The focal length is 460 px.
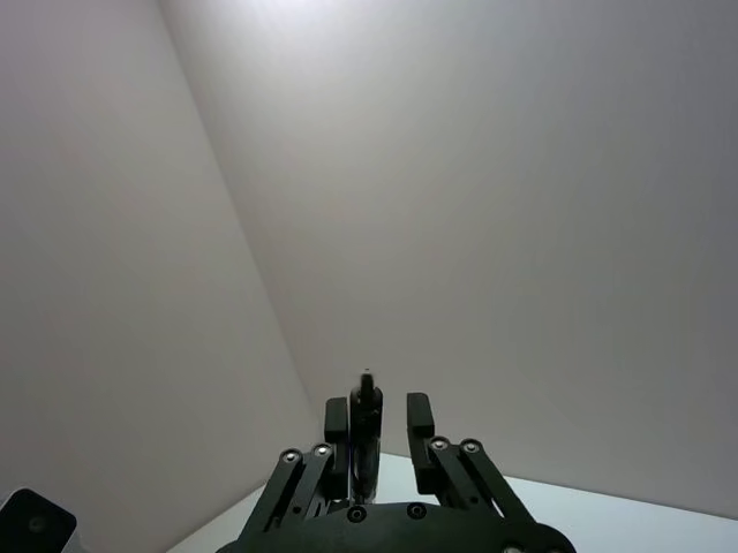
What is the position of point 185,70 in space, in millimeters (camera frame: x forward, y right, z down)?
(882, -354, -404)

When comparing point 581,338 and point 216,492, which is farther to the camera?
point 216,492

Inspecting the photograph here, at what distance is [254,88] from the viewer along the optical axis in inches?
31.25

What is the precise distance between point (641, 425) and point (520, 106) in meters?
0.398

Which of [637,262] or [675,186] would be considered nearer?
[675,186]

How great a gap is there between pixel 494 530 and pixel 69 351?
0.739 meters

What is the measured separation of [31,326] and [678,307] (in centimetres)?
81.7

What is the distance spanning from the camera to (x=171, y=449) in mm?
767

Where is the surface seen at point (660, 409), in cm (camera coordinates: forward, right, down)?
(51.0, 33.3, 15.1)

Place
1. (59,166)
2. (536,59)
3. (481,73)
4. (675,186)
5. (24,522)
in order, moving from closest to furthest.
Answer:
(24,522), (675,186), (536,59), (481,73), (59,166)

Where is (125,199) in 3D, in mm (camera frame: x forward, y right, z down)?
(740, -395, -127)

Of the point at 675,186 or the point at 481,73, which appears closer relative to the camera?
the point at 675,186

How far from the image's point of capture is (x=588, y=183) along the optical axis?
48.4 centimetres

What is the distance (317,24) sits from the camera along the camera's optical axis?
646 millimetres

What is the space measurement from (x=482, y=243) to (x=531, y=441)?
303 mm

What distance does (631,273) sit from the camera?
48.5cm

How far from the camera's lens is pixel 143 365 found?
0.743 meters

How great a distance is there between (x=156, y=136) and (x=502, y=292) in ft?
2.075

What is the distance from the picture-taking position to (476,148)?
560 millimetres

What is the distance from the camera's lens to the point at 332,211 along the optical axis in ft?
2.531

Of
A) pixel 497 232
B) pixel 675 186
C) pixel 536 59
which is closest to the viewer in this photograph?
pixel 675 186

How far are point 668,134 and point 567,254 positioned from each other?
158mm

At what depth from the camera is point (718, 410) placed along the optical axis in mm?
468
